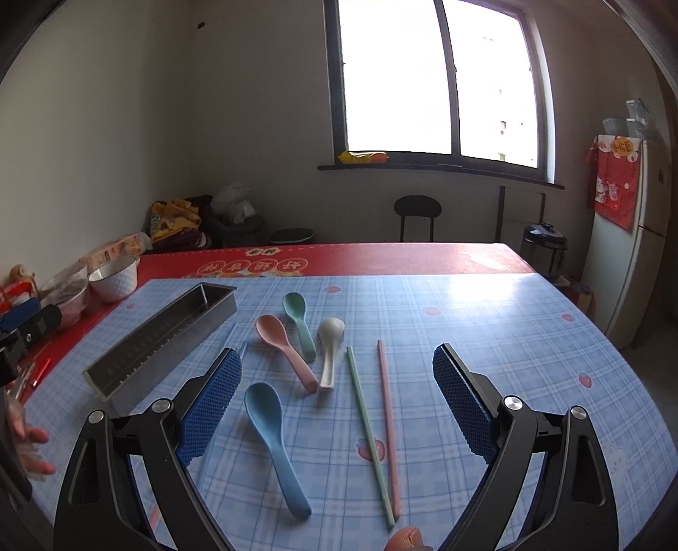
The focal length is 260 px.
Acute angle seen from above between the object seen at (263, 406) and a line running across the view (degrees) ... 63
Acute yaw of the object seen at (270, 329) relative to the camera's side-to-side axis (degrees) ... 56
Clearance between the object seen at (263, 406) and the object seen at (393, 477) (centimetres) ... 6.4
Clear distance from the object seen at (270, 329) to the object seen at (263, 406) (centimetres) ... 3.3
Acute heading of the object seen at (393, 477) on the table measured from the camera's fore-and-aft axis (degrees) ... 3
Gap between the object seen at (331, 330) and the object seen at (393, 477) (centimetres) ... 4.7
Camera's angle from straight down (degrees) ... 65
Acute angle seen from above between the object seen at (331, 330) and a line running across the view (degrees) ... 82
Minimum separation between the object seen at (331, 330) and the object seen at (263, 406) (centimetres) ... 4.4
